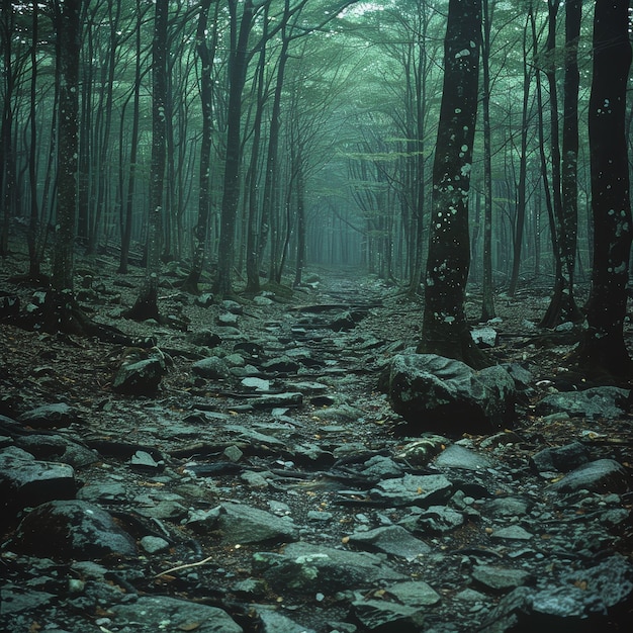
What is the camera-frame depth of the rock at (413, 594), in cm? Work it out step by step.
Opposite edges: (387, 592), (439, 594)
True size parallel to the image plane: about 28.5 cm
Size in pixels = sqrt((439 - 387)^2 + (594 - 592)^2) = 52 px
Focal length: about 570 px
Distance = focal length * true size / size in pixels = 570 * 28.5 / 52 = 312.4 cm
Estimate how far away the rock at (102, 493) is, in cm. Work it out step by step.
Opposite edges: (77, 494), (128, 493)
True size parallel to the image plane: about 37.0 cm
Size in pixels = sqrt((128 - 77)^2 + (494 - 493)^2) = 51 px
Distance = focal length * true size / size in pixels = 570 * 37.0 / 51 = 413.5 cm
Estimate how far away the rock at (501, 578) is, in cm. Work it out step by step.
Opposite edges: (470, 574), (530, 581)
True size parallel to the image plane: about 34.2 cm
Size in pixels = sqrt((530 - 470)^2 + (581 - 574)^2) = 60 px
Distance = focal length * true size / size in pixels = 570 * 34.2 / 60 = 324.9 cm
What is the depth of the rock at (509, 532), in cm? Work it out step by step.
Opposite edges: (490, 535), (532, 535)
True size parallel to the image plane: about 29.2 cm
Size in pixels = 532 - 490 = 42 px
Distance = focal length * true size / size in pixels = 570 * 29.2 / 42 = 396.3 cm
